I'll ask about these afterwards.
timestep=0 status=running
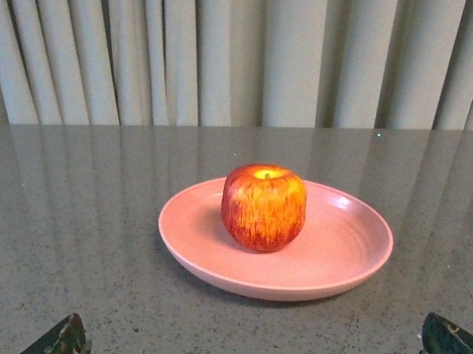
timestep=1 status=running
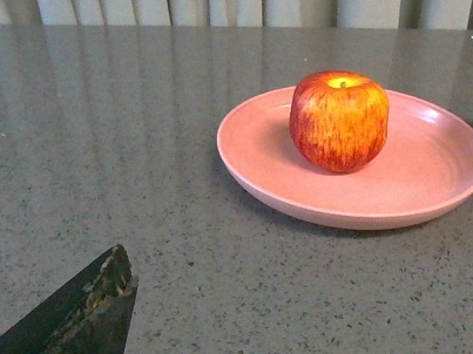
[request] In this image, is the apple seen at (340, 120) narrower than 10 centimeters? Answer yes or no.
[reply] Yes
